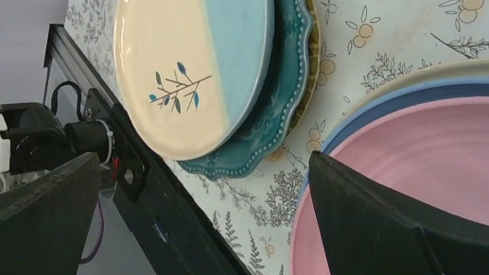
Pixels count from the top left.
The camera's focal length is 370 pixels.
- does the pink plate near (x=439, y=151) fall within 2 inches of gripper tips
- No.
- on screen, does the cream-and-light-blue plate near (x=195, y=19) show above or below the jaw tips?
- Above.
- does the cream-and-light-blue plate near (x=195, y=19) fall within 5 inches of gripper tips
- No.
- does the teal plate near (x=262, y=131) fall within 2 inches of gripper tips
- No.
